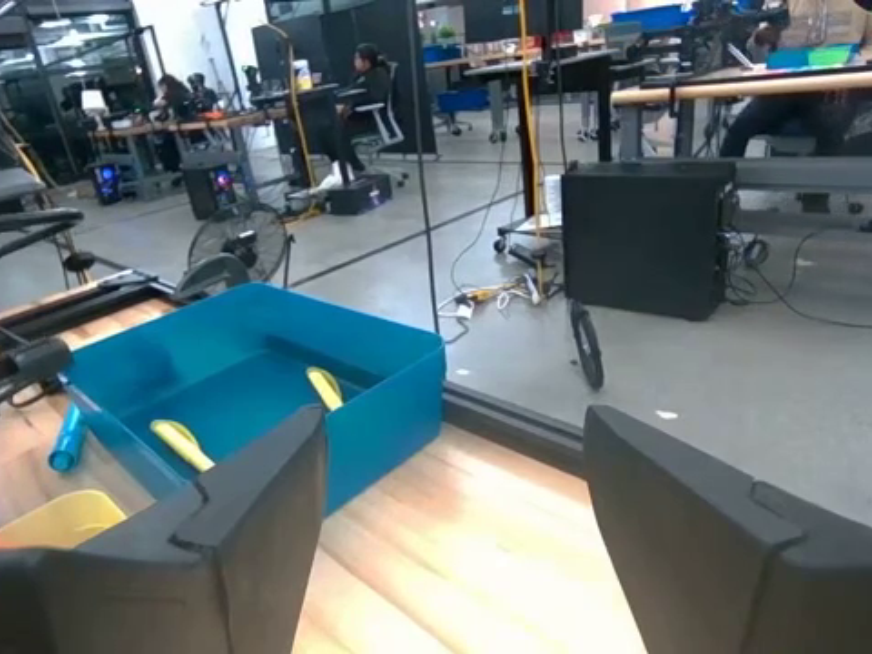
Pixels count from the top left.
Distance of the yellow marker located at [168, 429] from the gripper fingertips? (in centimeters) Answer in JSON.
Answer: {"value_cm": 37.3}
